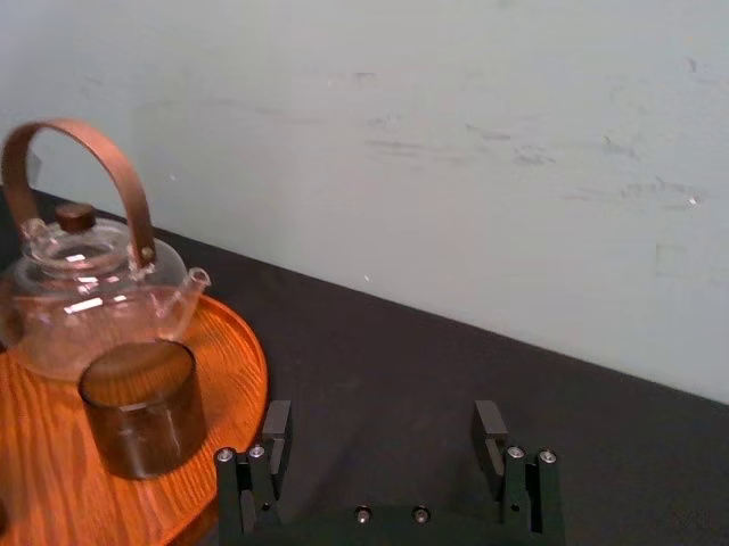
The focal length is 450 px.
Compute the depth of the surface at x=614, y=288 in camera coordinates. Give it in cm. About 38.9 cm.
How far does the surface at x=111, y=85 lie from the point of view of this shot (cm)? Somewhere near 58.2 cm.
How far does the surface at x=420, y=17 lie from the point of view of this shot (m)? 0.376 m.
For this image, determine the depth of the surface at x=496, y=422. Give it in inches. Estimated at 6.5 in.
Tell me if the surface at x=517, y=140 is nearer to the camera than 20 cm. nope
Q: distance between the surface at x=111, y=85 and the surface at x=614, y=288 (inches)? ~25.2 in
